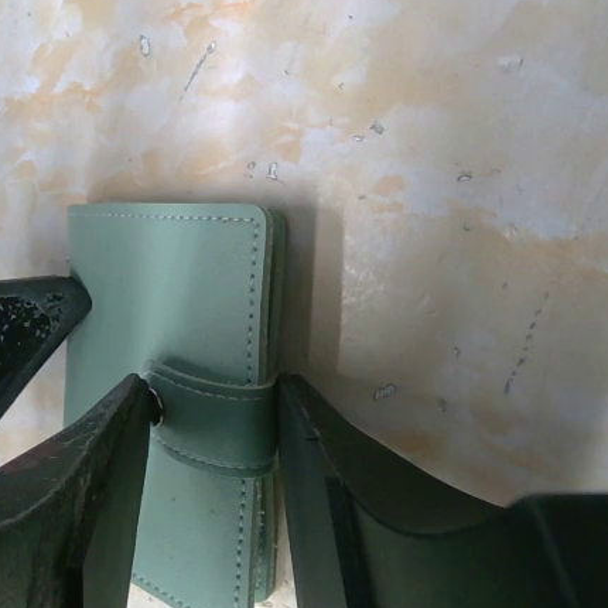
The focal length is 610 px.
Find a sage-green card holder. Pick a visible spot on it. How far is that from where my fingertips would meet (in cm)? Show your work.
Where the fingertips would meet: at (215, 385), depth ≈ 14.9 cm
Sage-green card holder: at (176, 265), depth ≈ 15.6 cm
Ahead = object depth - fingertip depth = 15.6 - 14.9 = 0.7 cm
Right of the fingertips ≈ -1.0 cm
Down from the fingertips ≈ -3.0 cm
Distance = sqrt(ahead^2 + right^2 + down^2) = sqrt(0.7^2 + (-1.0)^2 + (-3.0)^2) = 3.2 cm
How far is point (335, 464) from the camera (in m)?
0.090
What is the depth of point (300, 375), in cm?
14.1
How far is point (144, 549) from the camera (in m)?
0.169
